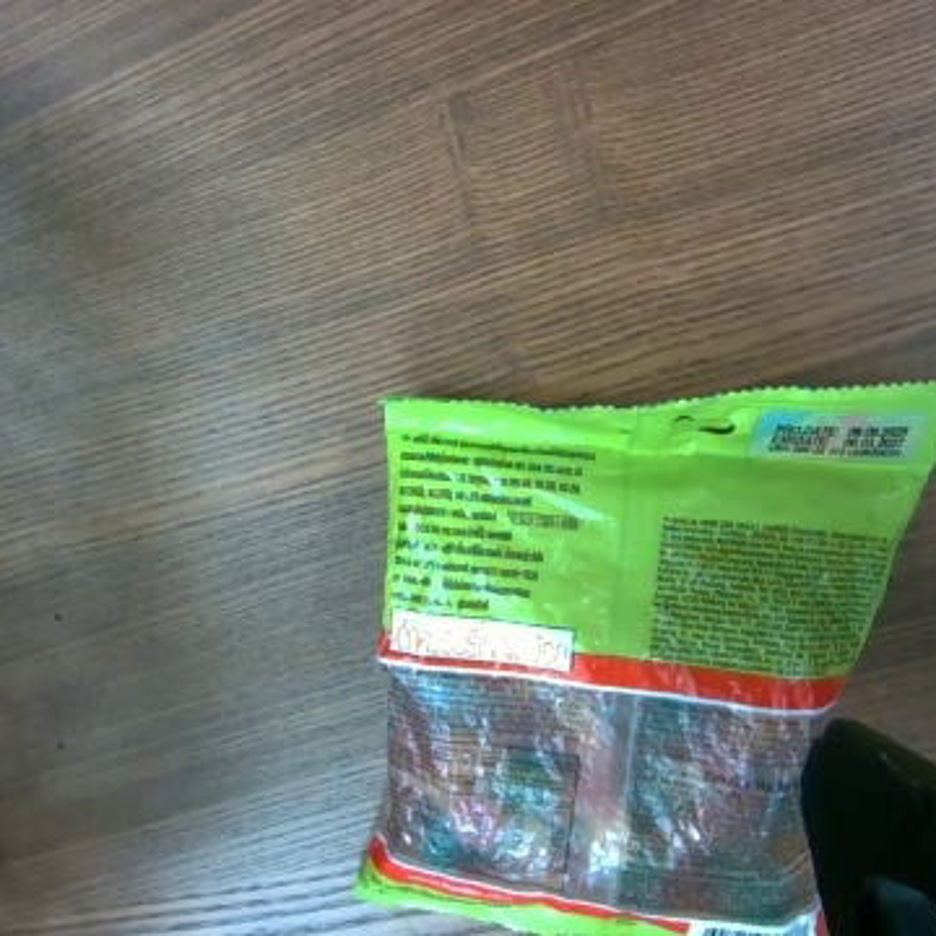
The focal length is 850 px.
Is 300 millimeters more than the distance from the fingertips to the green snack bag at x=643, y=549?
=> yes
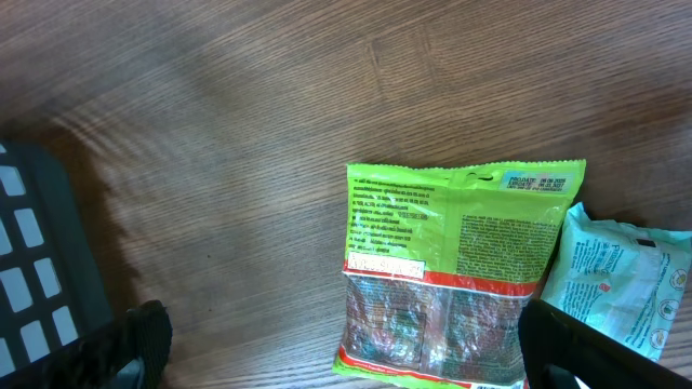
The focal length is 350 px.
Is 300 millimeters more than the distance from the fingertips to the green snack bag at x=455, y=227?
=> yes
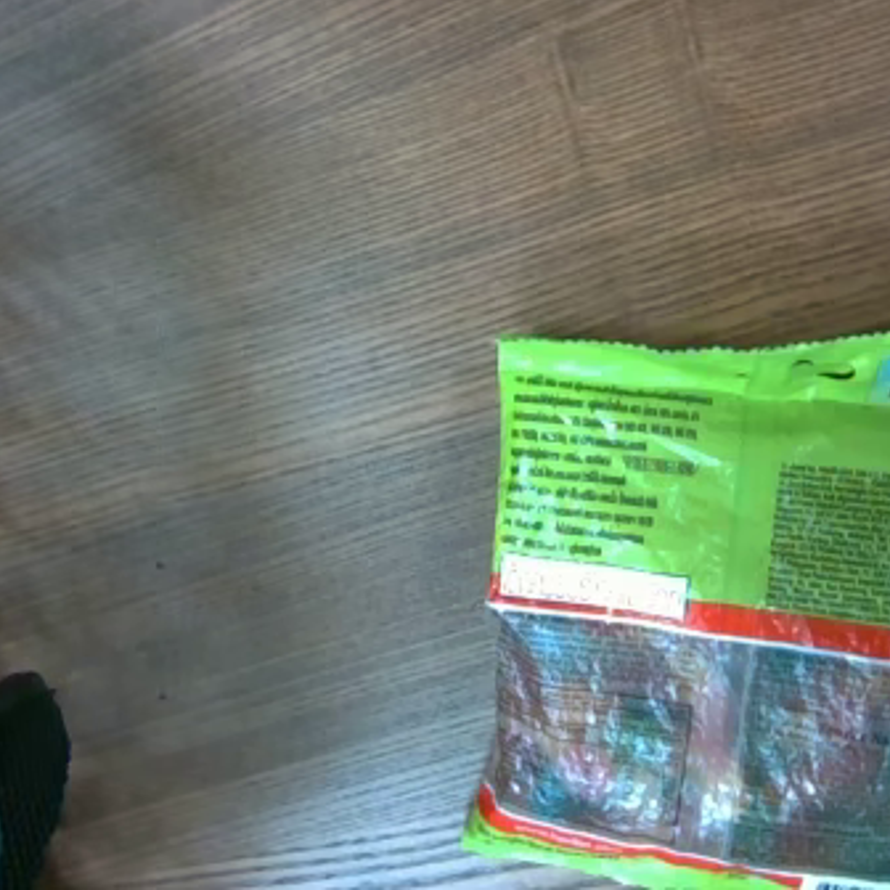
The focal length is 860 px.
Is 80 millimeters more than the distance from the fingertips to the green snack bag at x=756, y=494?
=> no
